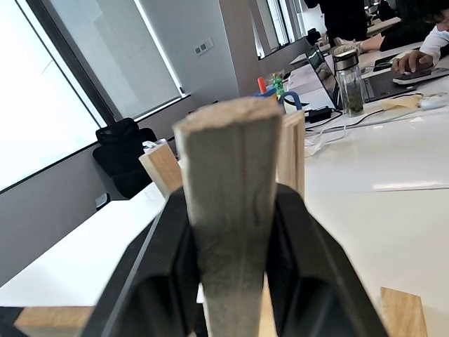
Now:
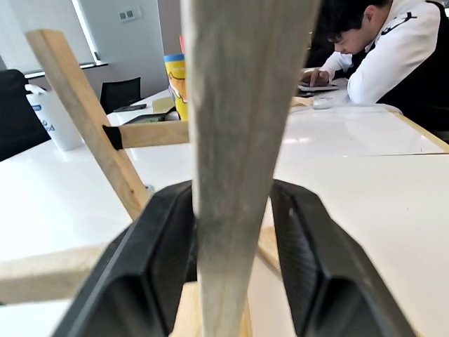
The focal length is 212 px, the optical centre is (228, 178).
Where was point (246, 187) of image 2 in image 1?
moved
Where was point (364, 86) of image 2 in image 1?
out of view
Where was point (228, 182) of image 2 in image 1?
moved
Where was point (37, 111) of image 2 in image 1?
hidden
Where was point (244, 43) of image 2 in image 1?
moved
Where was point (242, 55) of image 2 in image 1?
moved
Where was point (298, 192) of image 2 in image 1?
on the gripper
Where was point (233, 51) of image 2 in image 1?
moved
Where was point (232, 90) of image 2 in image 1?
moved
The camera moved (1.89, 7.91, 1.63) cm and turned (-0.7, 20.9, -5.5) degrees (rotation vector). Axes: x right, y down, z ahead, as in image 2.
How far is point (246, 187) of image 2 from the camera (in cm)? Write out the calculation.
In image 1: it moved, so can't triangulate
Estimated depth ≈ 6.8 cm
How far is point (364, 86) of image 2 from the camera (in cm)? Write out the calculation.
In image 1: out of view, so can't triangulate
Estimated depth ≈ 62.9 cm
